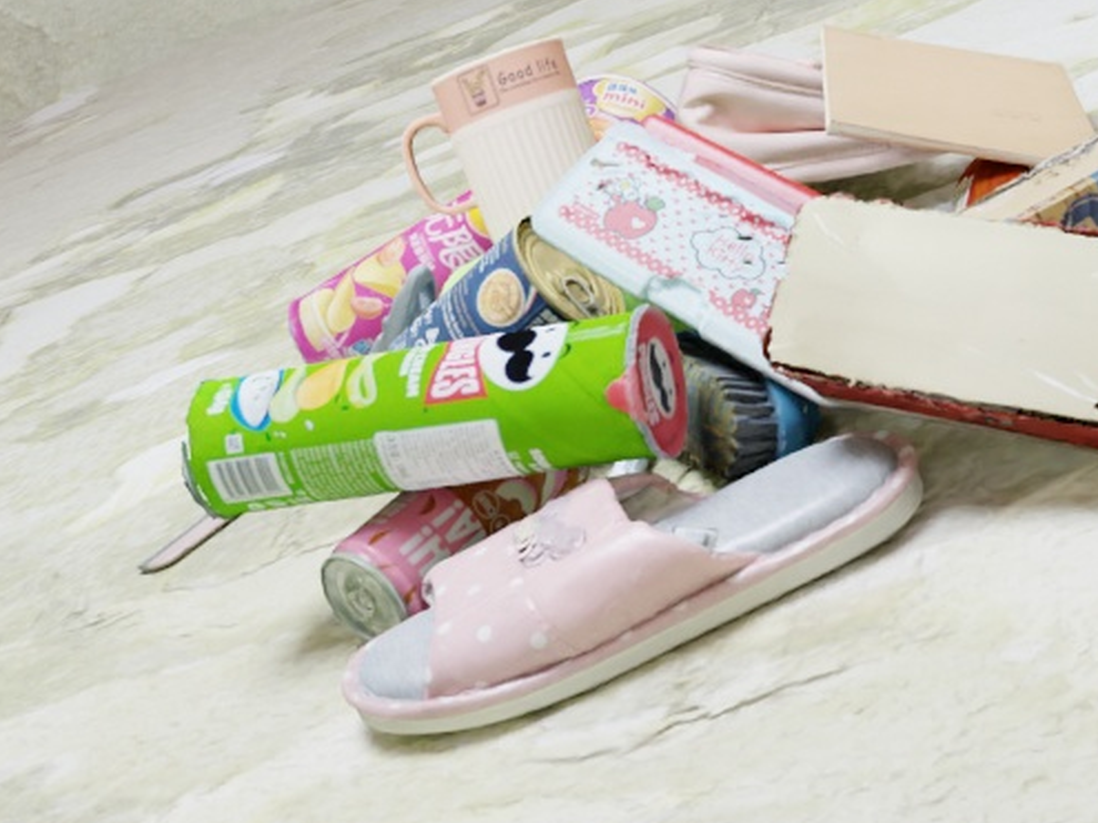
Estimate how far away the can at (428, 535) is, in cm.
100.3
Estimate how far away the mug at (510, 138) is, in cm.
122.4
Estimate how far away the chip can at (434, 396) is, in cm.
96.0
